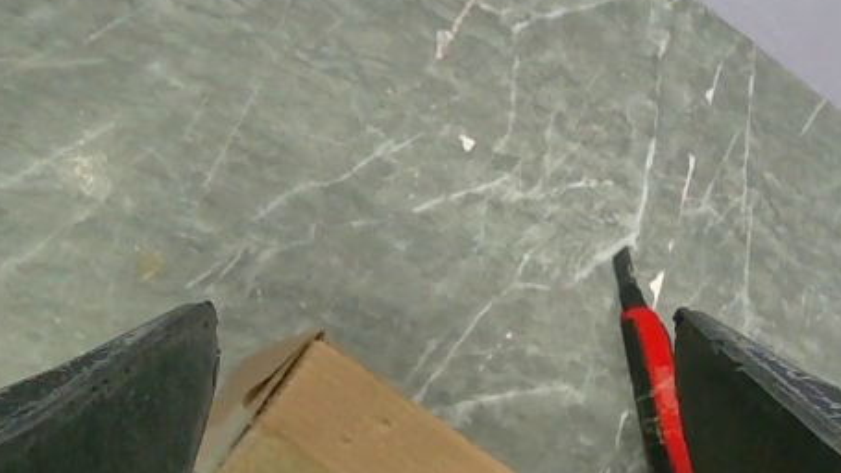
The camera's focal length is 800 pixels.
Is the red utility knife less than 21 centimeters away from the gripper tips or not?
no
